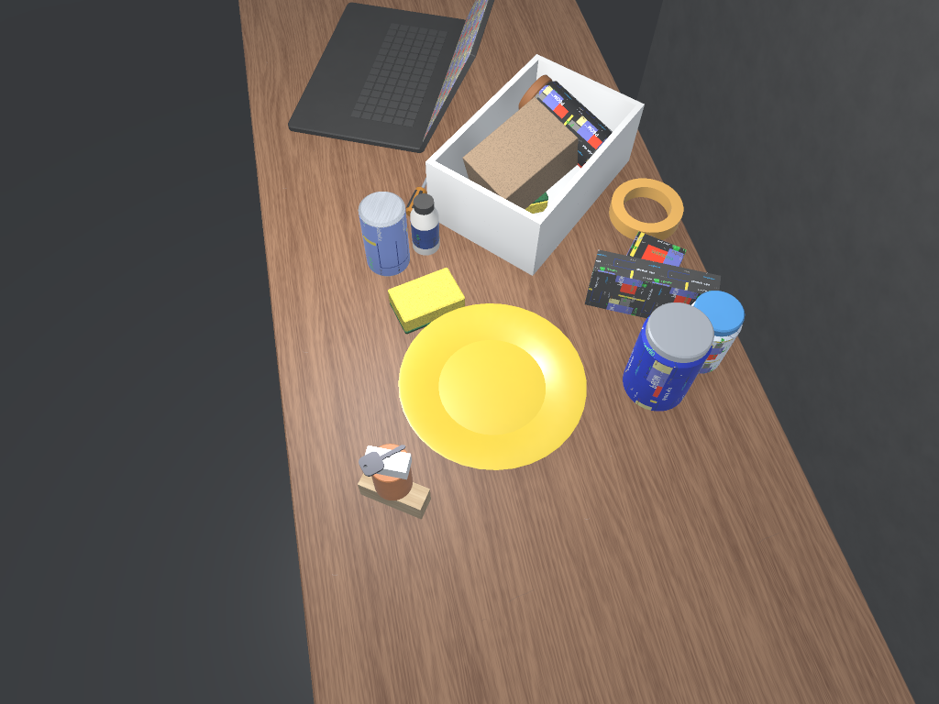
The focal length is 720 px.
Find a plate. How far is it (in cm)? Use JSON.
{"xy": [492, 386], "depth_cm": 100.6}
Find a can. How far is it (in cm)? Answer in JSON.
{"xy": [384, 233], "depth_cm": 101.2}
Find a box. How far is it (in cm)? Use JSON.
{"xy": [644, 284], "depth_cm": 100.6}
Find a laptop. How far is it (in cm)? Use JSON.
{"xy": [389, 75], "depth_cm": 131.6}
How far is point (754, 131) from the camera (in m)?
1.443
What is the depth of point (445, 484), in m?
0.938
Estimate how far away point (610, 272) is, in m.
1.006
